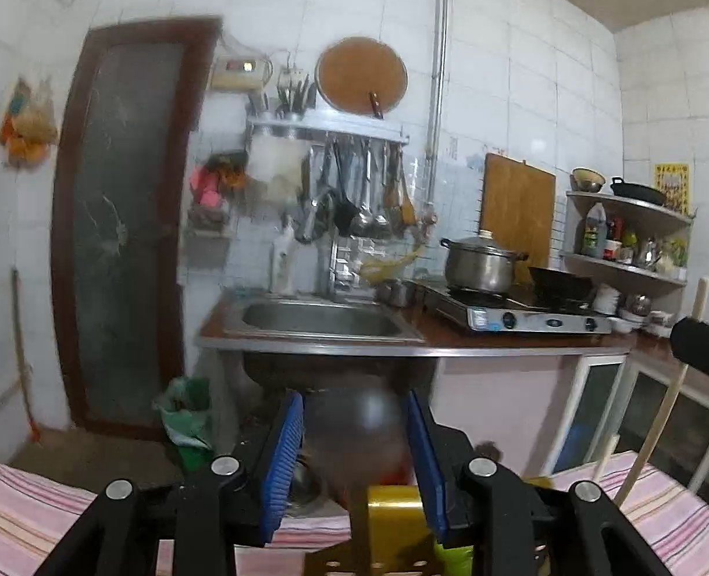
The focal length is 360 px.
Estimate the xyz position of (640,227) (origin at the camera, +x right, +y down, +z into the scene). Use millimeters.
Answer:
(1517, -352, 1449)

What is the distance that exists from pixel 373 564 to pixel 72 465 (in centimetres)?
162.5

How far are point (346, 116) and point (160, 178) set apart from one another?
0.751 meters

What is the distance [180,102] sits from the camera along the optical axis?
115.3cm

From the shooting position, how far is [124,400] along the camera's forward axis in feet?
4.331

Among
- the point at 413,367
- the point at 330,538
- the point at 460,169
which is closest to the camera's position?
the point at 330,538

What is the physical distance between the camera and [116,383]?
130.0 centimetres

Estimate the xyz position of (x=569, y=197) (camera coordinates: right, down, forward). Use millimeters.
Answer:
(1119, -488, 1596)

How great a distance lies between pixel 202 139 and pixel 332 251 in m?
0.664

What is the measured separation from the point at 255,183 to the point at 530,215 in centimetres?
122.0

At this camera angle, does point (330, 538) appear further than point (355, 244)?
No

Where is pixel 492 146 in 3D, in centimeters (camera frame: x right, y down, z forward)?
(62.3, -64.8, 145.7)

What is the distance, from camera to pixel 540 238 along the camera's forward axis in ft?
5.126

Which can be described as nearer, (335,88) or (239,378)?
(239,378)

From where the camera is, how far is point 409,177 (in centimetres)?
137.2

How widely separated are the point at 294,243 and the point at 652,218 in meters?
1.748

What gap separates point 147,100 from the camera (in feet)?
3.675

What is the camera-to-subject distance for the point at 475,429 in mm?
1059

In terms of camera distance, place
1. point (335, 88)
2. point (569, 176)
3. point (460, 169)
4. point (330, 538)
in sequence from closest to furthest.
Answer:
point (330, 538) < point (335, 88) < point (460, 169) < point (569, 176)

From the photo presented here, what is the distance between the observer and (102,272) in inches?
47.59

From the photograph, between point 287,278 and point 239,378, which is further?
point 287,278

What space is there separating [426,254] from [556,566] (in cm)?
143.2

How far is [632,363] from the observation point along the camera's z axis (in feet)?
3.583
